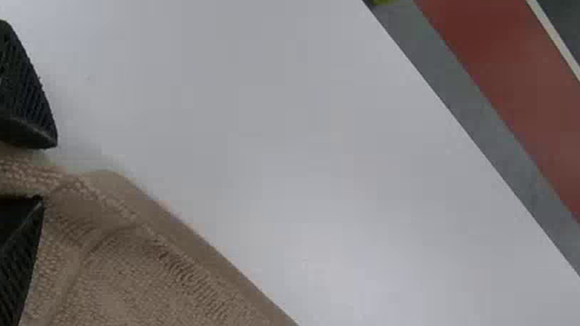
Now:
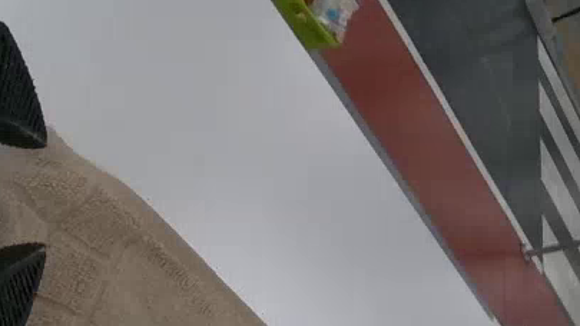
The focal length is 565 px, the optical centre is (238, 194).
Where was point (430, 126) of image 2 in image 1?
[543, 72]
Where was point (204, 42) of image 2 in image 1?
out of view
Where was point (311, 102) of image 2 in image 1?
[359, 56]
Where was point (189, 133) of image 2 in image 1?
[179, 108]
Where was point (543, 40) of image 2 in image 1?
out of view
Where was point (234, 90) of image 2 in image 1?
[246, 48]
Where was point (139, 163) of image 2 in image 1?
[103, 153]
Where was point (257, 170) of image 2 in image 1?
[278, 150]
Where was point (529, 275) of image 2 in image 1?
out of view
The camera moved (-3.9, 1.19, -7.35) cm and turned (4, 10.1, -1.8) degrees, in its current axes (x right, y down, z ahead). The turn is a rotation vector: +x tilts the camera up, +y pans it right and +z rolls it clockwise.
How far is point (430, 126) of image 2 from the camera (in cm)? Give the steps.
Same point in image 1: (543, 72)
Lens distortion: small
With the camera's turn undone = (543, 72) rotated by (-4, -10.1, 1.8) degrees = (424, 127)
Shift in x = 424 − 430 = -6 px, too small to triangulate
Estimated depth ≈ 285.8 cm
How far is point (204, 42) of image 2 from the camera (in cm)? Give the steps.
Same point in image 1: out of view, so can't triangulate
Estimated depth ≈ 33.6 cm
